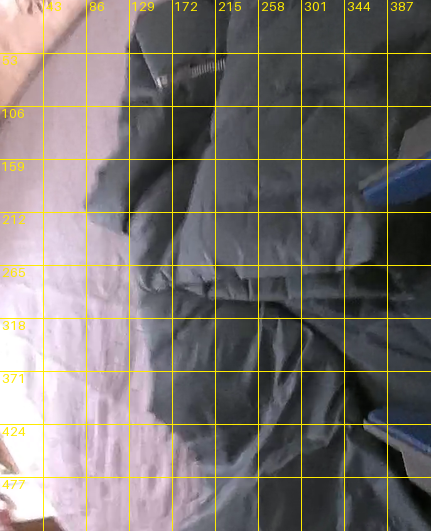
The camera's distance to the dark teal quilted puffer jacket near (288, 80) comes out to 21 cm.
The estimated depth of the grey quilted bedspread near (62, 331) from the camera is 53 cm.
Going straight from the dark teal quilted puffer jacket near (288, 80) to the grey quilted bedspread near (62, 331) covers 47 cm.
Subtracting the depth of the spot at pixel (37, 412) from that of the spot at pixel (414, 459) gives -53 cm.
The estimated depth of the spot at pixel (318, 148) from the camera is 18 cm.
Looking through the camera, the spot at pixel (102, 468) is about 42 cm away.
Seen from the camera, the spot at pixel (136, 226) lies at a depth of 32 cm.
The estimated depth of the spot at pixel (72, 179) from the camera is 58 cm.
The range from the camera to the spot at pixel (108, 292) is 44 cm.
